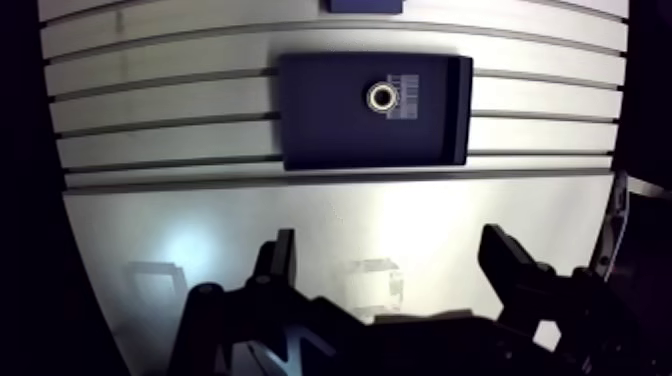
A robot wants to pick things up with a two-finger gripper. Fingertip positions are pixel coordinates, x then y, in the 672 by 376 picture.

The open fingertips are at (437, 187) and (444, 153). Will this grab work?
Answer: No

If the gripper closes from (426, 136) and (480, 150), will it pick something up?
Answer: Yes

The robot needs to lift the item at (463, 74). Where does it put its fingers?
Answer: [[375, 174], [376, 153]]

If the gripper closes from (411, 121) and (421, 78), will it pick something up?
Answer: No

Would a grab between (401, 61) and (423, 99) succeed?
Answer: No

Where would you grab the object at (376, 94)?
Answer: [[369, 117], [394, 75]]

